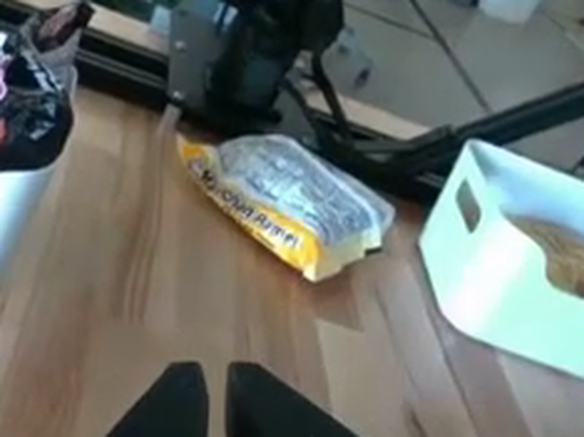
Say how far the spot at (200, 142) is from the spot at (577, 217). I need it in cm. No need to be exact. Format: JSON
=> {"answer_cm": 29}
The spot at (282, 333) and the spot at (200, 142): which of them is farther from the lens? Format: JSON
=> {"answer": "spot at (200, 142)"}
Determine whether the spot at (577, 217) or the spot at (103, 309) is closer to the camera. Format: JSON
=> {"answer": "spot at (103, 309)"}
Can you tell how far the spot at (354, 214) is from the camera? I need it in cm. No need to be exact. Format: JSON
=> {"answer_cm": 54}
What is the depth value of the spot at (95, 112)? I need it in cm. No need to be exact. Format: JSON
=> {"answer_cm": 58}
